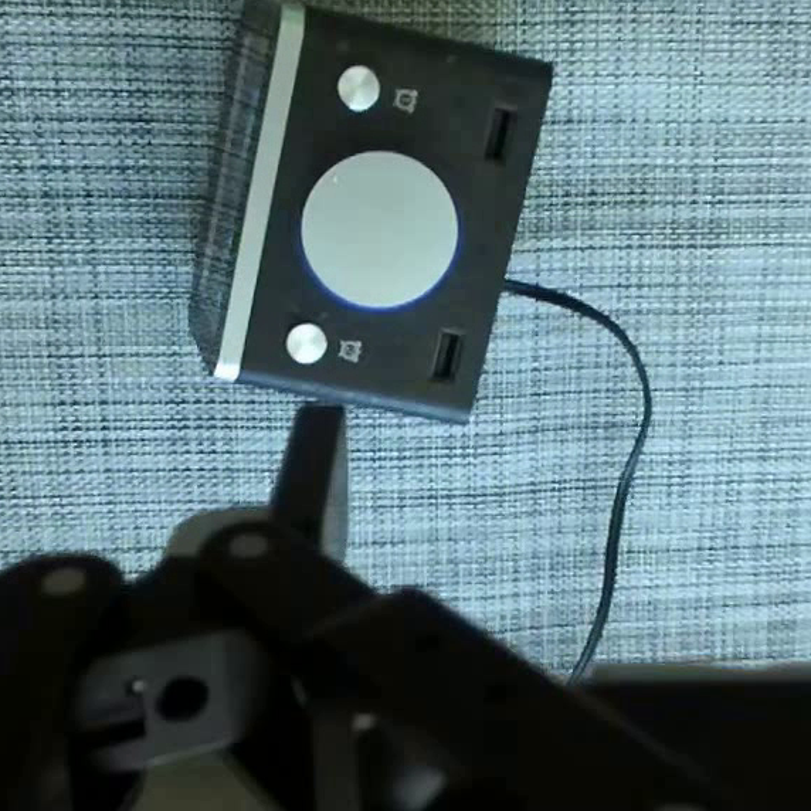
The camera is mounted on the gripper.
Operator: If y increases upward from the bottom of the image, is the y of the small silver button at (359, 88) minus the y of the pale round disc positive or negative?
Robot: Positive.
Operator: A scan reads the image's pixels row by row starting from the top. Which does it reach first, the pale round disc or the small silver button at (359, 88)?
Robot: The small silver button.
